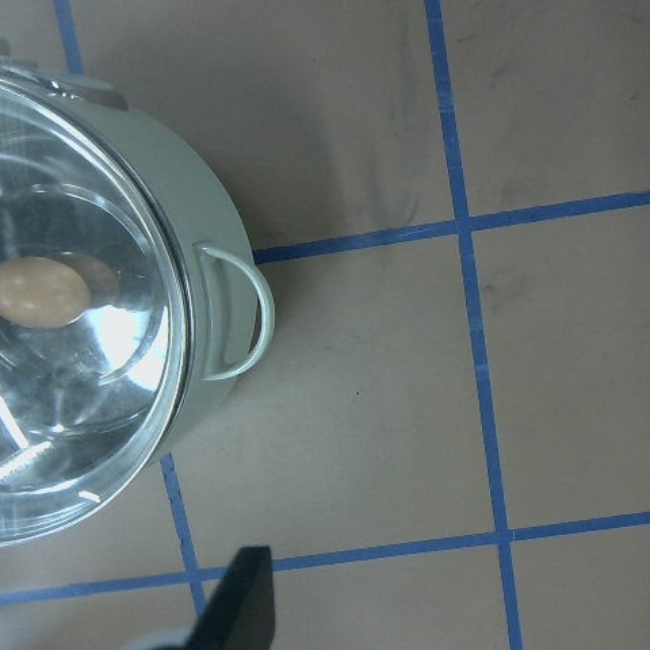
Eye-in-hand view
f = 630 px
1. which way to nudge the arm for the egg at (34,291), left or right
left
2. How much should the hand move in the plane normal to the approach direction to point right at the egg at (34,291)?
left: 23.7 centimetres; up: 5.8 centimetres
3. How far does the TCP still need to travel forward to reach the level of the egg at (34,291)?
21.8 centimetres
